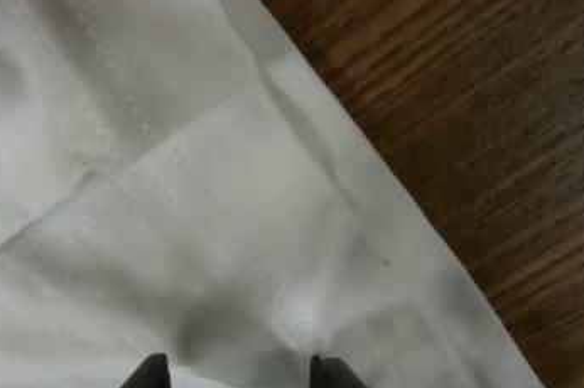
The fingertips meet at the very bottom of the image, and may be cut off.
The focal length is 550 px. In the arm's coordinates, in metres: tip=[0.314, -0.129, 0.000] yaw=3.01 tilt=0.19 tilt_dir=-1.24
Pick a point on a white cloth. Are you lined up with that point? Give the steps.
White cloth: pixel (58, 183)
Where the gripper would land: (257, 349)
Gap right in the image: about -0.037 m
Gap up in the image: about 0.032 m
Image right, in the arm's axes = (cos(yaw), sin(yaw)) = (cos(3.01), sin(3.01)) = (-0.991, 0.131)
Image up, in the arm's axes = (-sin(yaw), cos(yaw)) = (-0.131, -0.991)
Move = gap right * image right + gap up * image up = -0.037 * (-0.991, 0.131) + 0.032 * (-0.131, -0.991) = (0.032, -0.037) m
Target = tip + move = (0.314, -0.129) + (0.032, -0.037) = (0.346, -0.166) m
Distance to move = sqrt(0.032^2 + (-0.037)^2) = 0.049 m
Lined up (within 0.02 m)? 0.049 >= 0.02, so no
